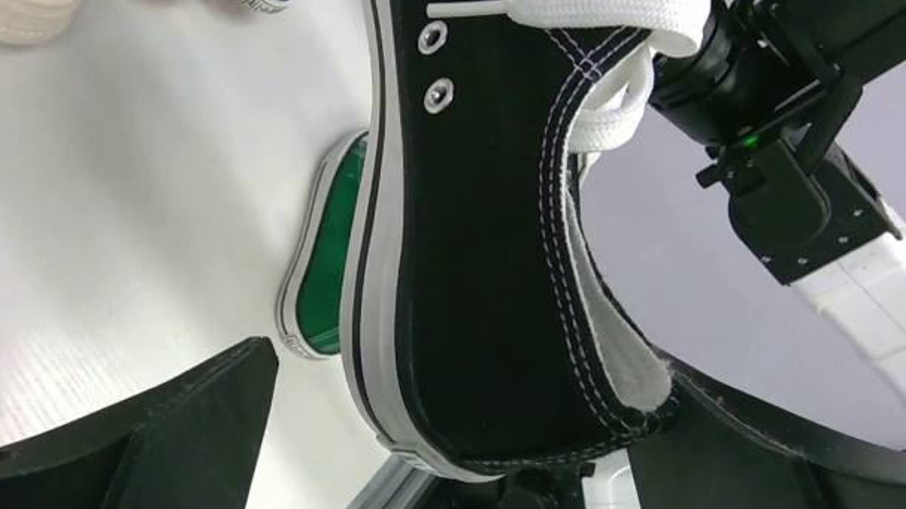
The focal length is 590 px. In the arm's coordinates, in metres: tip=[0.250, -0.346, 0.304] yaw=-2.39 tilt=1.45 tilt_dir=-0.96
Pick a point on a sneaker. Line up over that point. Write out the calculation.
Sneaker: at (455, 402)
Where the gripper would land: (47, 476)
Error right in the picture ≈ -0.005 m, after correcting for the viewing angle (in raw pixels, the point is right of the landing spot)
Error up in the picture ≈ -0.017 m, after correcting for the viewing angle (in raw pixels, the point is above the landing spot)
Picture right, in the arm's axes = (cos(yaw), sin(yaw)) = (cos(-2.39), sin(-2.39)) = (-0.731, -0.683)
Picture up, in the arm's axes = (-sin(yaw), cos(yaw)) = (0.683, -0.731)
Move = error right · picture right + error up · picture up = -0.005 · (-0.731, -0.683) + (-0.017) · (0.683, -0.731) = (-0.008, 0.016) m
New position = tip + move = (0.250, -0.346) + (-0.008, 0.016) = (0.242, -0.330) m
Length of the move = √((-0.008)² + 0.016²) = 0.018 m
Lined up before moving (within 0.02 m)? 0.018 < 0.02, so yes
